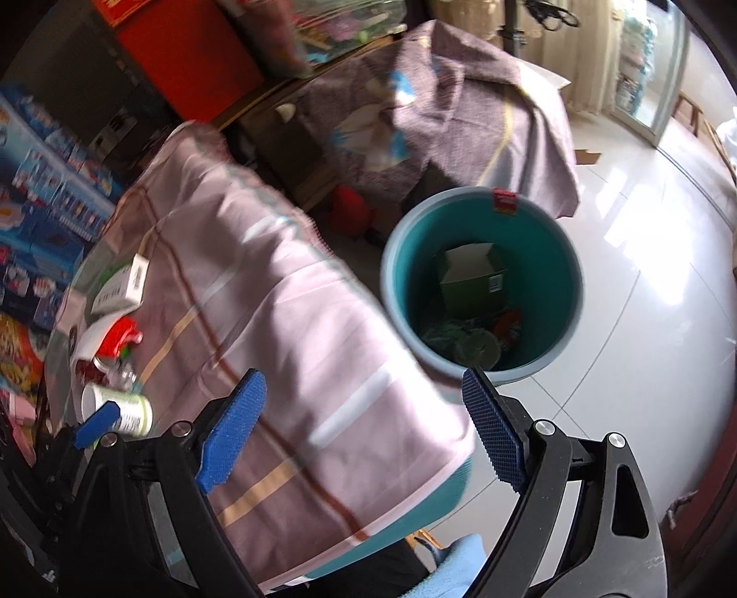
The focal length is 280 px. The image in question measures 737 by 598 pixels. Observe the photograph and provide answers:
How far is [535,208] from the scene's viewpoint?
0.949 feet

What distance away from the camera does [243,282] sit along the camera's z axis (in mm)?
274

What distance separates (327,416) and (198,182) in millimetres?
344

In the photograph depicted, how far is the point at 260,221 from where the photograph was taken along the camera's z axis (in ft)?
0.93

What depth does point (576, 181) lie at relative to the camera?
1.513 ft

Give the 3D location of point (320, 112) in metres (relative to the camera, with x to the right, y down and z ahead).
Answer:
(-0.069, -0.294, 0.377)

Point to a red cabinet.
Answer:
(184, 60)

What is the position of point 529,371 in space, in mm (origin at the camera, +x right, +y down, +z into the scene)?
(160, 72, 233)

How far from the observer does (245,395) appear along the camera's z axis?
0.09 meters

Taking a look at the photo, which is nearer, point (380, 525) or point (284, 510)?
point (380, 525)

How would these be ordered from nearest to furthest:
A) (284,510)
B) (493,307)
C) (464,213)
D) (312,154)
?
(284,510) < (464,213) < (493,307) < (312,154)

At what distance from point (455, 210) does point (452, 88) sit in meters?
0.19

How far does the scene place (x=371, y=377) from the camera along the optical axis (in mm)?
205

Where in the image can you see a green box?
[474,275]

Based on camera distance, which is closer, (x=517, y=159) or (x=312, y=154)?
(x=517, y=159)

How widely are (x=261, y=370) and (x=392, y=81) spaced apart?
376 mm

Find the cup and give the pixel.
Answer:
(125, 406)

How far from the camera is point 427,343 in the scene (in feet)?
1.29

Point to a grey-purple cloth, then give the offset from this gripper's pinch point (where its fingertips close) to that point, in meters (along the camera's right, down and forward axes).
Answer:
(441, 110), offset (0.103, -0.287, 0.180)

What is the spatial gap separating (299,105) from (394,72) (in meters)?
0.22

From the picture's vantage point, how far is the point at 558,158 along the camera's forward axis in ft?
1.33
